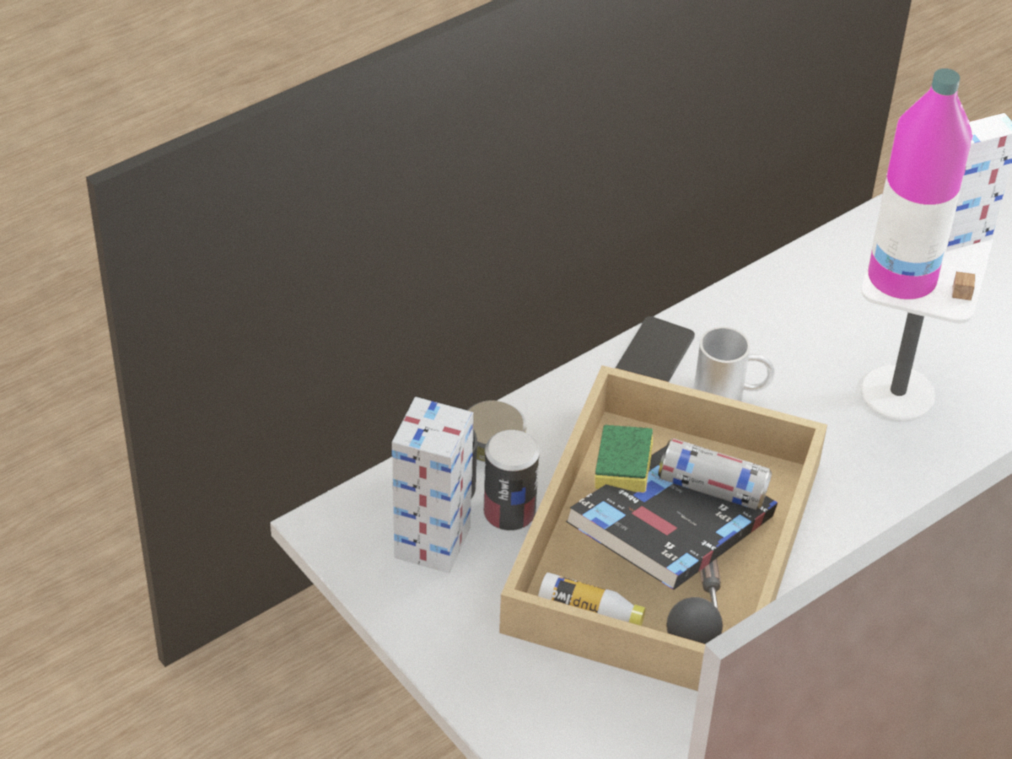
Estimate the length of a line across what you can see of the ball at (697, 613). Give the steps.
True size ≈ 5.1 cm
Edge pixels: (690, 639), (702, 598)
Apparent size = √((702 - 690)² + (639 - 598)²) = 43 px
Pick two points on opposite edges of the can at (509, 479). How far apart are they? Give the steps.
True size ≈ 6.5 cm
Edge pixels: (484, 479), (537, 481)
Apparent size = √((537 - 484)² + (481 - 479)²) = 53 px
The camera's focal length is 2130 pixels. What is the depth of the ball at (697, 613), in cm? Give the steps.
Distance = focal length · true size / apparent size = 2130 · 5.1 / 43 = 252.6 cm
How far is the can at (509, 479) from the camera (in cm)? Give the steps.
Distance = focal length · true size / apparent size = 2130 · 6.5 / 53 = 261.2 cm
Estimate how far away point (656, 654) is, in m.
2.48
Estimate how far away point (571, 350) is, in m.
3.52
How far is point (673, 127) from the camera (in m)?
3.32
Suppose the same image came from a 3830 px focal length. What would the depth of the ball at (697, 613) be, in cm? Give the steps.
Distance = focal length · true size / apparent size = 3830 · 5.1 / 43 = 454.3 cm
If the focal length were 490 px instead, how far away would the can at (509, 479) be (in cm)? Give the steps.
Distance = focal length · true size / apparent size = 490 · 6.5 / 53 = 60.1 cm
